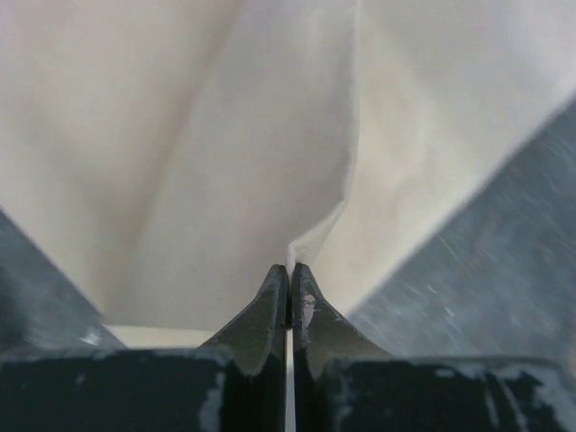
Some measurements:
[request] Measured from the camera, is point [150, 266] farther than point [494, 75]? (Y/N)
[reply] N.
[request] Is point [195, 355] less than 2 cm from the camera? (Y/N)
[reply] N.
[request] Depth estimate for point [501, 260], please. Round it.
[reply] 33 cm.
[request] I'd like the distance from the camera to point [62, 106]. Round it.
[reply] 27 cm.
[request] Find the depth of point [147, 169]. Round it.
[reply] 28 cm.
